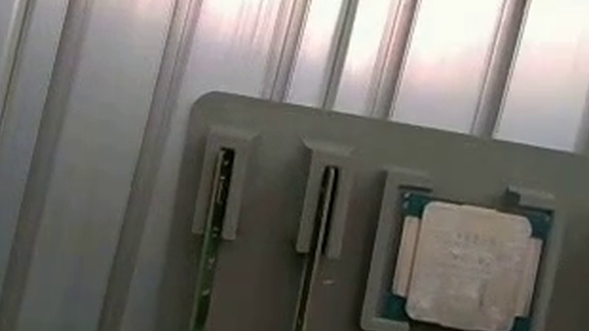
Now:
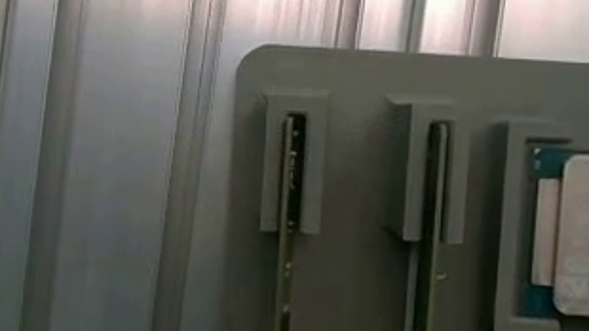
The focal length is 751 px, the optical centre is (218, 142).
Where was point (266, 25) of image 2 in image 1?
[218, 75]
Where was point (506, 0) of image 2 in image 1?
[403, 74]
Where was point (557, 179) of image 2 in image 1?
[418, 218]
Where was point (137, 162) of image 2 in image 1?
[107, 168]
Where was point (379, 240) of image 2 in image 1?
[282, 249]
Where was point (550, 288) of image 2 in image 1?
[404, 298]
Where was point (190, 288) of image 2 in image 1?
[137, 269]
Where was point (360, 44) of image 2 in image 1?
[287, 98]
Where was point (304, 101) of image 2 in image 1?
[234, 140]
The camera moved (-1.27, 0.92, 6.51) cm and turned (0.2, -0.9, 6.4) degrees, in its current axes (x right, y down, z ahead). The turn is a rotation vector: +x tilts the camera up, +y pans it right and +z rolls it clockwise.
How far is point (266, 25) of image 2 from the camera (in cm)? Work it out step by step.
Same point in image 1: (218, 75)
Lens distortion: small
Without the rotation = (218, 75) rotated by (-0.2, 0.9, -6.4) degrees = (222, 77)
Disparity in y = 77 - 25 = 52 px
Pixels from centre = 77 - 142 = -65 px
Depth = (focal length * move down - pixels from centre * move ahead) / disparity = (751 * 0.92 - (-65) * 6.51) / 52 = (690.92 - (-423.15)) / 52 = 1114.07 / 52 = 21.4 cm
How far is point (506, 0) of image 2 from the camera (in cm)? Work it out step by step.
Same point in image 1: (403, 74)
Lens distortion: small
Without the rotation = (403, 74) rotated by (-0.2, 0.9, -6.4) degrees = (407, 55)
Disparity in x = 407 - 506 = -99 px
Pixels from centre = 407 - 218 = 189 px
Depth = (focal length * move right - pixels from centre * move ahead) / disparity = (751 * (-1.27) - 189 * 6.51) / (-99) = (-953.77 - 1230.39) / (-99) = -2184.16 / (-99) = 22.1 cm
